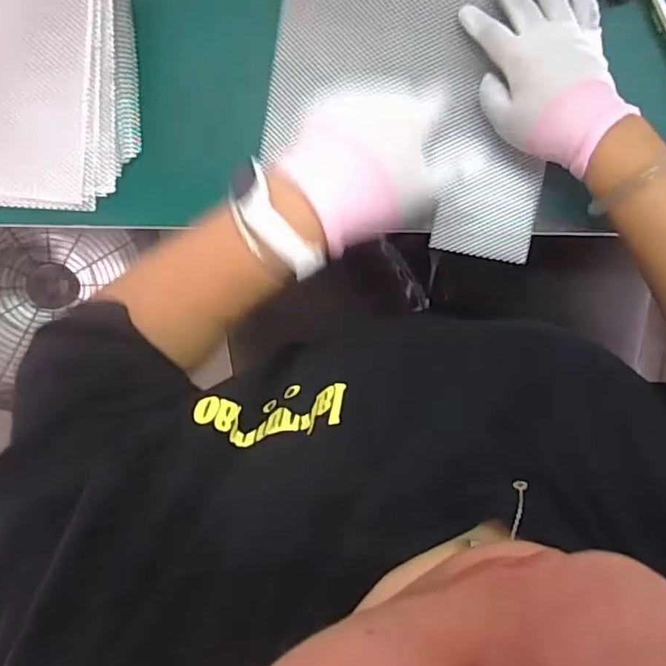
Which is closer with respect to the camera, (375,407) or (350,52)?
(375,407)

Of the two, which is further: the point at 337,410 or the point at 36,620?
the point at 337,410

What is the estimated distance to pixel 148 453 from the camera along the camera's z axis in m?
0.28

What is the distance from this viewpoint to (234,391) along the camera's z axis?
33.7 cm

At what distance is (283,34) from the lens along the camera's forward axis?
0.48m

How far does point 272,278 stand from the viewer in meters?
0.37

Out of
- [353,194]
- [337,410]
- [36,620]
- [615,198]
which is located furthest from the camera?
[615,198]

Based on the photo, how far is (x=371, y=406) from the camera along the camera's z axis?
31.2 cm

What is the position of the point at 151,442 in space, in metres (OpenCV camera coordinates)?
(-0.088, 0.054, 0.288)

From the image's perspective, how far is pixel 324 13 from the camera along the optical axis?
48.3 centimetres

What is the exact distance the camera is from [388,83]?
0.49 metres

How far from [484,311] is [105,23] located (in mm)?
482

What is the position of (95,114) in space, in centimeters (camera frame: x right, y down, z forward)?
(-18.9, -17.8, 47.2)

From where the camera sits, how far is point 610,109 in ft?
1.26

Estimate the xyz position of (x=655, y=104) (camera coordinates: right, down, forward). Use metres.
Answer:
(0.284, -0.201, 0.460)

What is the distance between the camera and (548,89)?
396 mm

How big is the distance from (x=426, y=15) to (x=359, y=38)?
6.2cm

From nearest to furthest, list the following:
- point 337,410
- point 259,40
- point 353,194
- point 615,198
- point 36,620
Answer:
point 36,620 → point 337,410 → point 353,194 → point 615,198 → point 259,40

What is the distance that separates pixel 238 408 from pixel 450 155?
29.7 centimetres

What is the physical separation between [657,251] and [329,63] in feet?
1.04

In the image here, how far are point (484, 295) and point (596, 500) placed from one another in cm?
44.9

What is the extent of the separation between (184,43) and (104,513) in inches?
16.68

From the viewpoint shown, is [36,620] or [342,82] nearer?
[36,620]
